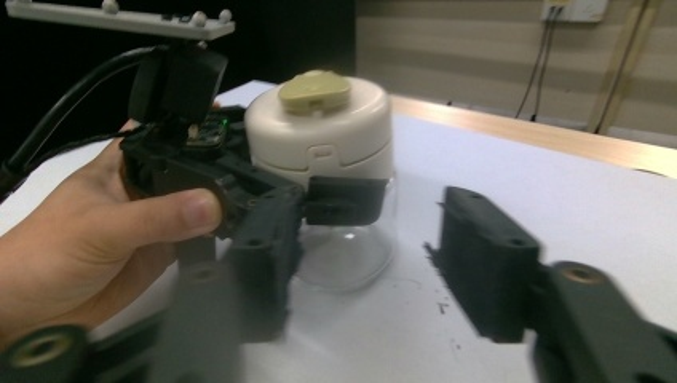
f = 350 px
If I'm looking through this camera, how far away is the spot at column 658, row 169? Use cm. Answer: 32.7 centimeters.
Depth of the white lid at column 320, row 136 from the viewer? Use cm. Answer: 15.7 centimeters.
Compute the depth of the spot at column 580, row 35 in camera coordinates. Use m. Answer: 1.130 meters.
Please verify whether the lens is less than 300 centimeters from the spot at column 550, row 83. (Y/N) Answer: Y.
